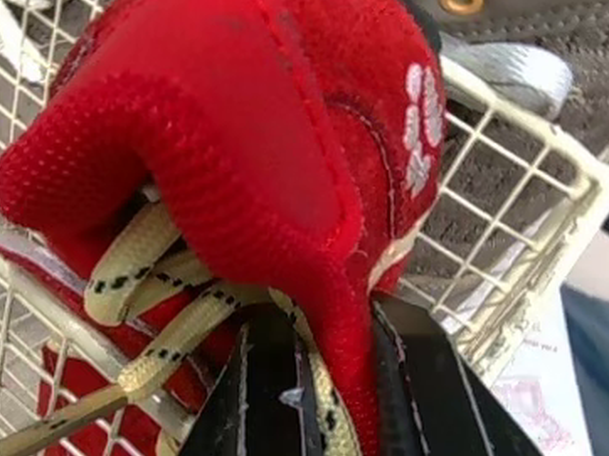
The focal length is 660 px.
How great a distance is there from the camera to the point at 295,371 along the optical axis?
0.236 ft

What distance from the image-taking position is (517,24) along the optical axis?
0.406 feet

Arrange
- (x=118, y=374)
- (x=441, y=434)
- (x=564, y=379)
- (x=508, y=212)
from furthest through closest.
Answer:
(x=564, y=379)
(x=508, y=212)
(x=118, y=374)
(x=441, y=434)

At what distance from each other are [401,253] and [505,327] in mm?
34

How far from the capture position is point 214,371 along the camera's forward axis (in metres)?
0.09

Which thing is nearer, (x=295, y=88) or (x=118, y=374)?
(x=295, y=88)

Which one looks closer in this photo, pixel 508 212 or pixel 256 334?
pixel 256 334

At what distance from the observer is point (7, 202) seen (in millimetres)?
69

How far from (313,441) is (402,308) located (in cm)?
2.8

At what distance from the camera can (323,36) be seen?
0.238 ft

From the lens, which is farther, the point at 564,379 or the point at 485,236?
the point at 564,379

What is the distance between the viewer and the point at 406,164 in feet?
0.28

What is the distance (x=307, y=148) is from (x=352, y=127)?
1.2 cm

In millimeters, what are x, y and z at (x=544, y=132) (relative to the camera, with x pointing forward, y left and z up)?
(114, -41, 16)

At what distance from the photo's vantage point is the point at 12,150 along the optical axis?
2.61 inches

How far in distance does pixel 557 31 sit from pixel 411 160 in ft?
0.18

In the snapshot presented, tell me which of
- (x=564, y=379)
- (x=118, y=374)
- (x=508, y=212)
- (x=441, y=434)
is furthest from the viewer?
(x=564, y=379)

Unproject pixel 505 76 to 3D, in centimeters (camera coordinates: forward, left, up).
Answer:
(12.1, -3.6, 2.7)

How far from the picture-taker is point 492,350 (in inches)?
4.32

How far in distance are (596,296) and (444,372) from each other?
0.39 metres

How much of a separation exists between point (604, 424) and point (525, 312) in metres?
0.26

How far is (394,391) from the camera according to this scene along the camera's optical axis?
0.07 meters

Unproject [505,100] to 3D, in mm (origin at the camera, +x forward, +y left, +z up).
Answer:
(117, -35, 22)
